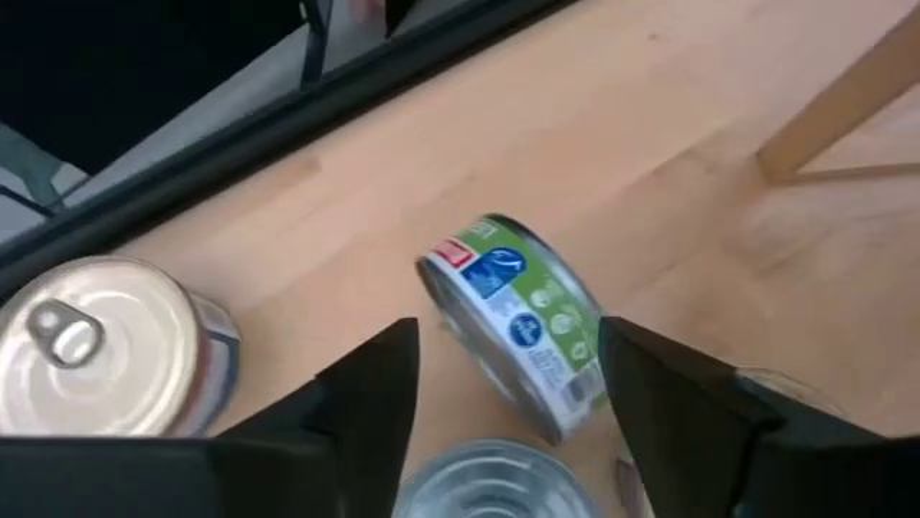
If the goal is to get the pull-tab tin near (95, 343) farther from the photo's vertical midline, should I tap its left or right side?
right
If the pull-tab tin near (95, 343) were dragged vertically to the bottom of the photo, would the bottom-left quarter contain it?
yes
